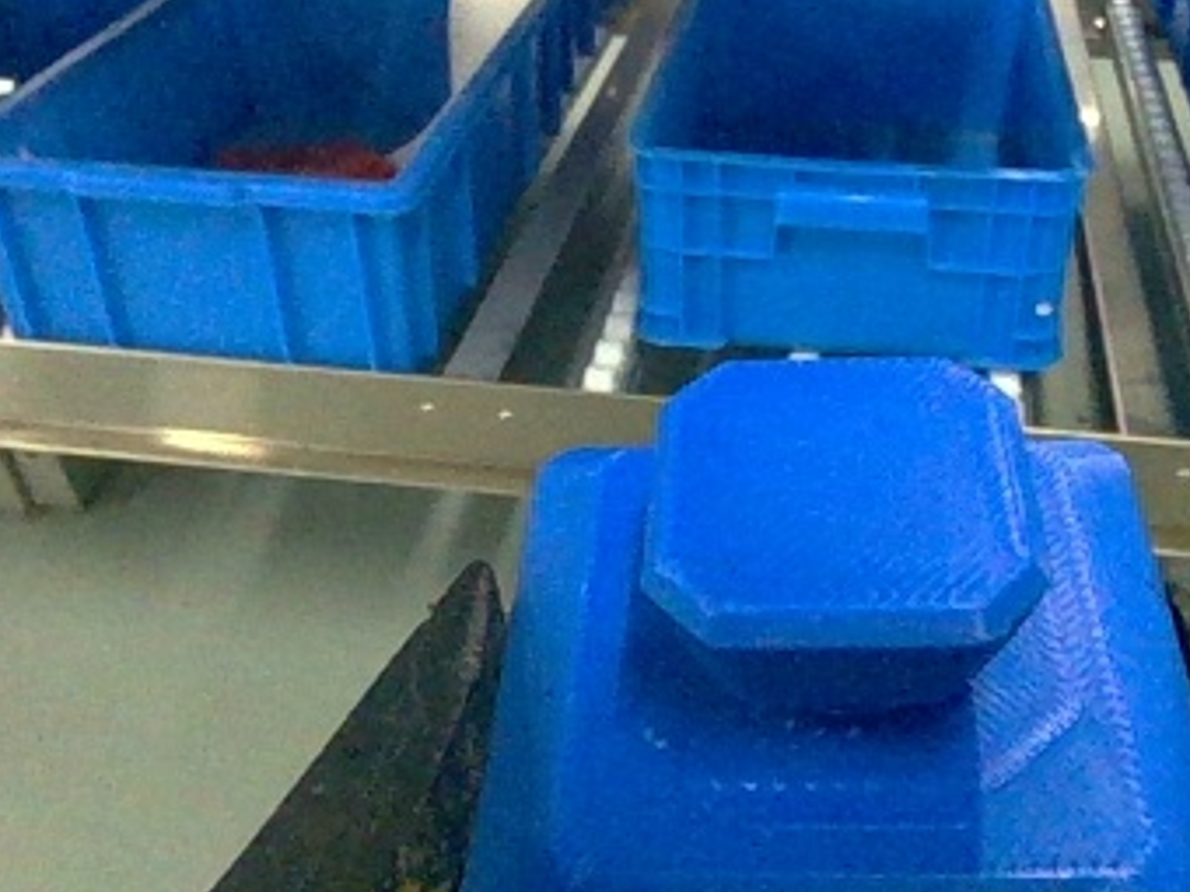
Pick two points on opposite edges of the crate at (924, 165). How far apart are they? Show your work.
Real size ~ 31.2 cm
Opposite edges: (634, 154), (1085, 172)
Size in pixels = sqrt((1085 - 634)**2 + (172 - 154)**2) = 451 px
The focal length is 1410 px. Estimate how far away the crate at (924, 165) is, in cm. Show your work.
Depth = focal length * real size / size in pixels = 1410 * 31.2 / 451 = 97.5 cm
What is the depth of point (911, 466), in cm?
7.6
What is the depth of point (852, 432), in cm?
7.9
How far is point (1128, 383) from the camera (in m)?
1.022
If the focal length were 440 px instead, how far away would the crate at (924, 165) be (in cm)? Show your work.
Depth = focal length * real size / size in pixels = 440 * 31.2 / 451 = 30.4 cm
